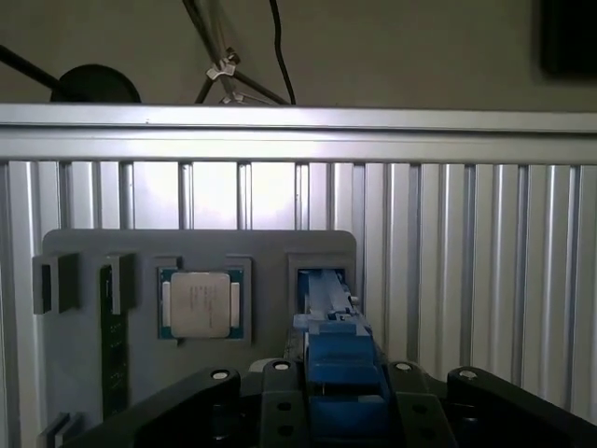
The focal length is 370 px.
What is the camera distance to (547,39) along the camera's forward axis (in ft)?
3.59

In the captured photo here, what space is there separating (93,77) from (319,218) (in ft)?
3.24

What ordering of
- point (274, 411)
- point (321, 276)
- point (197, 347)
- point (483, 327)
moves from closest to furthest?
point (274, 411)
point (321, 276)
point (197, 347)
point (483, 327)

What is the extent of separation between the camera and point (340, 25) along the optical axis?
1.06m

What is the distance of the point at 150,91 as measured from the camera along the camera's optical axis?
40.52 inches

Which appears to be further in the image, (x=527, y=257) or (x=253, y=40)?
(x=253, y=40)

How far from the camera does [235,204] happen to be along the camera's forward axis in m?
0.26

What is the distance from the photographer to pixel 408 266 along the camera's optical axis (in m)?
0.27

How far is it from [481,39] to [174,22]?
0.90m

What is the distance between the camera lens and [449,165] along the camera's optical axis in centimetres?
27.1

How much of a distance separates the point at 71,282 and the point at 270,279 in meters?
0.12

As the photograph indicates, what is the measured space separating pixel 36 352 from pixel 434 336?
27.5 cm

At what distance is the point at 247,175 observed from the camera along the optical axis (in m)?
0.26

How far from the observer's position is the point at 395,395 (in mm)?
97

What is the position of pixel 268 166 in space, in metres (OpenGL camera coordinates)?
(-0.021, 0.044, -0.258)

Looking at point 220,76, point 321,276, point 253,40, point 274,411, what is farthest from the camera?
point 253,40

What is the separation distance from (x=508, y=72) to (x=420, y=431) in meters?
1.29

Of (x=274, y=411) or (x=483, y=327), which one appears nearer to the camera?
(x=274, y=411)

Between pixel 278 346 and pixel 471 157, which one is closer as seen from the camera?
pixel 278 346

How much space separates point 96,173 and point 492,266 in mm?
291

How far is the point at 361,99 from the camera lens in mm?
1066

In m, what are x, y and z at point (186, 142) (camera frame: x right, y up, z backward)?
(-0.076, 0.059, -0.251)

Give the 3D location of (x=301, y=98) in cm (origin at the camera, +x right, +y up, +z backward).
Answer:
(1.1, 37.3, -105.3)
